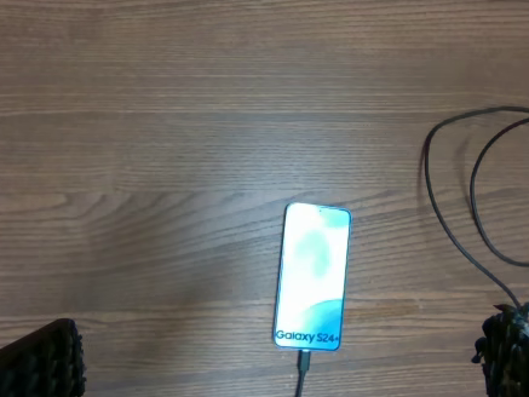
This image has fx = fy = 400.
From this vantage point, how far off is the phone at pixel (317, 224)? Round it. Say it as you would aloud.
eighteen inches
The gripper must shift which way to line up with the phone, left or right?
right
